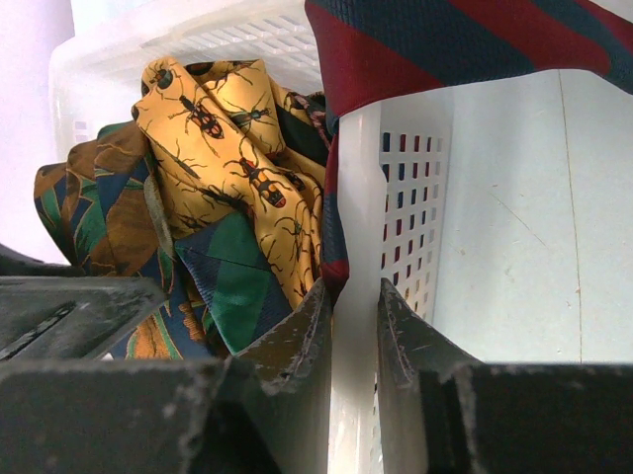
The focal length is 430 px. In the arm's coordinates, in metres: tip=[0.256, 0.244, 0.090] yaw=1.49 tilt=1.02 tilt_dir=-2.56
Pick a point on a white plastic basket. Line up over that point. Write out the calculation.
White plastic basket: pixel (196, 30)
Going straight down, the gripper lands at: (420, 270)
Gap right in the image ≈ -0.090 m
Gap up in the image ≈ 0.105 m
Image right, in the arm's axes = (cos(yaw), sin(yaw)) = (cos(1.49), sin(1.49)) = (0.081, 0.997)
Image up, in the arm's axes = (-sin(yaw), cos(yaw)) = (-0.997, 0.081)
Move = gap right × image right + gap up × image up = -0.090 × (0.081, 0.997) + 0.105 × (-0.997, 0.081) = (-0.112, -0.081) m
New position = tip + move = (0.256, 0.244) + (-0.112, -0.081) = (0.144, 0.163) m
Length of the move = √((-0.112)² + (-0.081)²) = 0.138 m
Lined up before the move (within 0.02 m)? 0.138 ≥ 0.02, so no
